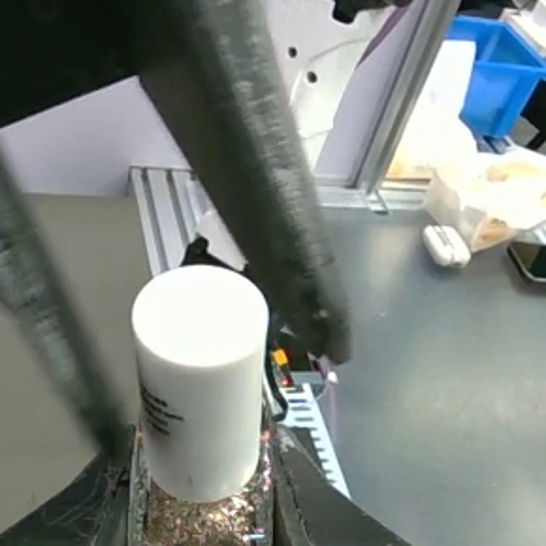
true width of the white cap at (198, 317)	1.4 cm.
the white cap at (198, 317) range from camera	8.0 cm.
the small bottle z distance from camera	8.7 cm.
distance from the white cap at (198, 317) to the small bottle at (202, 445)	1.7 cm.
